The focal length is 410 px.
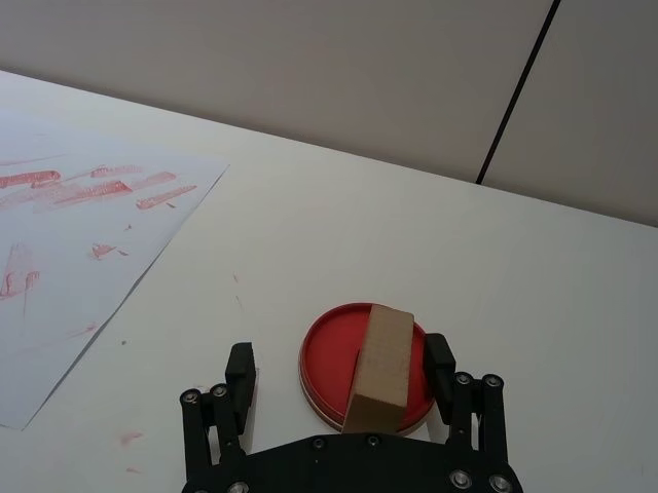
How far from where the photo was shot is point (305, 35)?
0.960 ft

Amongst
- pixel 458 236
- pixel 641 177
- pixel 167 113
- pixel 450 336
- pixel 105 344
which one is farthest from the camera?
pixel 167 113

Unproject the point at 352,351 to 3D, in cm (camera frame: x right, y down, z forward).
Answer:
(1.2, 5.0, 19.1)

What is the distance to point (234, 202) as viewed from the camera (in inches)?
10.91

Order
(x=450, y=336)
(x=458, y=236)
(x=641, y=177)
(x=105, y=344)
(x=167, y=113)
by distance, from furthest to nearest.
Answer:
(x=167, y=113) > (x=641, y=177) > (x=458, y=236) > (x=450, y=336) > (x=105, y=344)

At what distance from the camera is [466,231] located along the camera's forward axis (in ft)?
0.919

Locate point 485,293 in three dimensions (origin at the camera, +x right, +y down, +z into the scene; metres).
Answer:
(0.096, 0.028, 0.245)

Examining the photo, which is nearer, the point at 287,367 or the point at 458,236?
the point at 287,367

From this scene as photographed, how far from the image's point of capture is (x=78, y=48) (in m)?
0.339

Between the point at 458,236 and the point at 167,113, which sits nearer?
the point at 458,236

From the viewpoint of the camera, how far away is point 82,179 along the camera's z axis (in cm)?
27.7

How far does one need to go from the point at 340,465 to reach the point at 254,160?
24.8cm

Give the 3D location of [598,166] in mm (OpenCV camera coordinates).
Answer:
(207, -61, 306)

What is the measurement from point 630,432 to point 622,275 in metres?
0.116

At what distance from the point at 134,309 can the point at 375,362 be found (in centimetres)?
13.4

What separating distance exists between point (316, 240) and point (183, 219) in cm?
8.7

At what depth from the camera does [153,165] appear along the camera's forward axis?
0.296 m

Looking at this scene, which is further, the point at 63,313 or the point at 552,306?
the point at 552,306

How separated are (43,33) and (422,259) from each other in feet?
1.187

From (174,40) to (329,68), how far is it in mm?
126

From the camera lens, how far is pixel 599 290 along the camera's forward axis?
0.257 metres

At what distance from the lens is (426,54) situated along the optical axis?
11.12 inches

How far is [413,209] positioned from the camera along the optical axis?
0.291 metres
